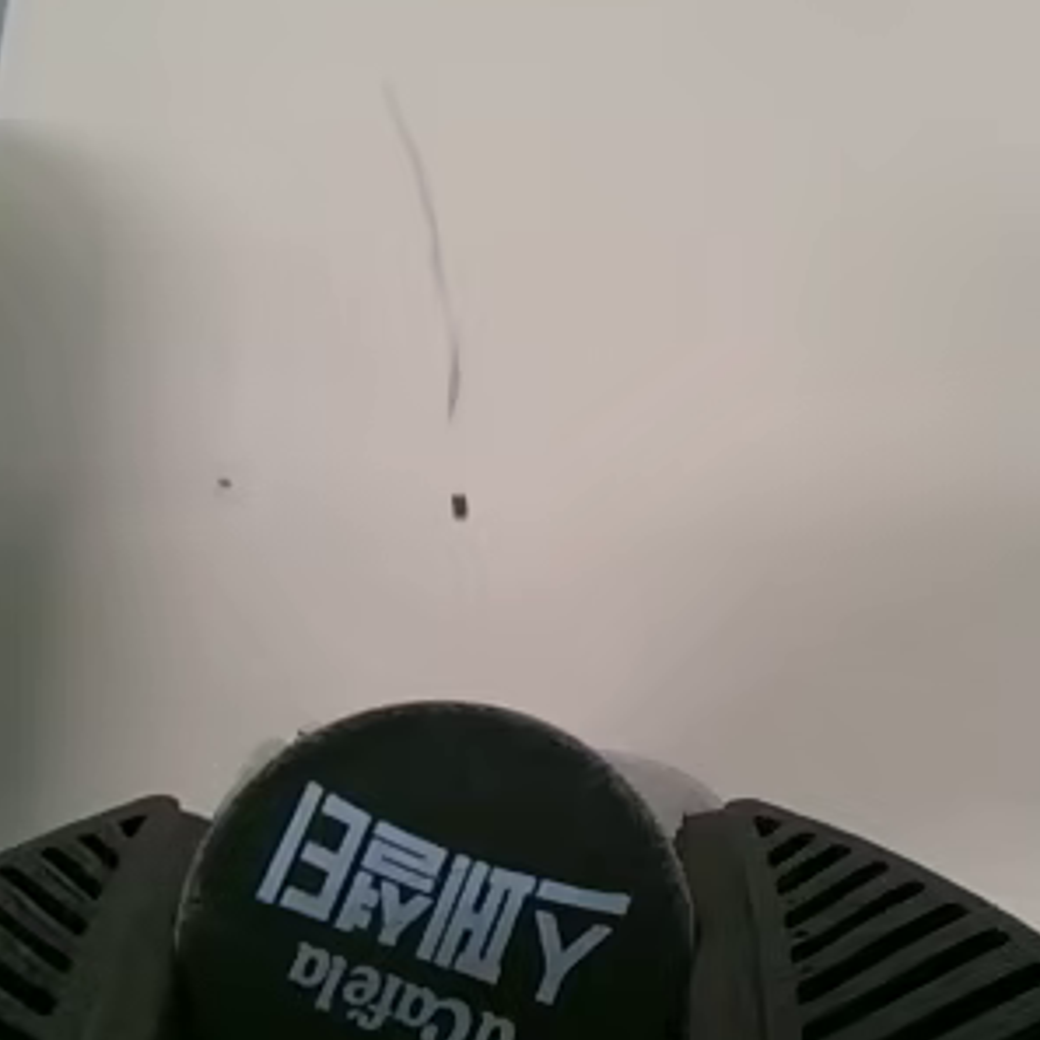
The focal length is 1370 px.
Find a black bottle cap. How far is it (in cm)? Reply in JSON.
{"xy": [435, 912], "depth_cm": 10.2}
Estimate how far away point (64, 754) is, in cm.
31.5
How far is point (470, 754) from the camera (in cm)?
10.6
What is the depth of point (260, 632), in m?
0.327
